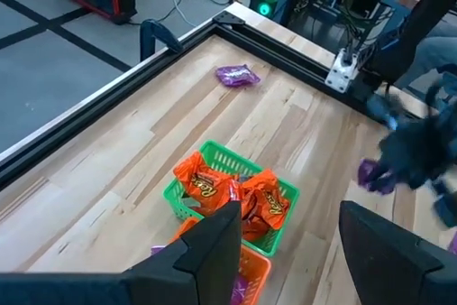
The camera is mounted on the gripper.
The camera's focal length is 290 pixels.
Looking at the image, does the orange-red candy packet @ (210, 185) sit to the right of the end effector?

no

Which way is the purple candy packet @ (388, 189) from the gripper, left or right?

right

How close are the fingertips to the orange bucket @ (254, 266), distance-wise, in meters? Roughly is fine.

0.26 m

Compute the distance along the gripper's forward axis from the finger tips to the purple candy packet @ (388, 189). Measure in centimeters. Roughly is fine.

27 cm

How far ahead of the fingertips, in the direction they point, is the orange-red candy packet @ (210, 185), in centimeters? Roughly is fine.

25 cm

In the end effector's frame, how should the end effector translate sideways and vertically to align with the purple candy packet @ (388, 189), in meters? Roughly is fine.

right: 0.16 m / down: 0.11 m

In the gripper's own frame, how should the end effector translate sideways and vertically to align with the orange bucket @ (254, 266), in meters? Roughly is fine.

left: 0.03 m / down: 0.18 m

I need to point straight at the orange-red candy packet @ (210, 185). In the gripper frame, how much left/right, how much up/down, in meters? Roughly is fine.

left: 0.08 m / down: 0.10 m

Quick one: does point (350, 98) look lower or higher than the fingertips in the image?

higher

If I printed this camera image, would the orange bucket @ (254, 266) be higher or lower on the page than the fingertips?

lower

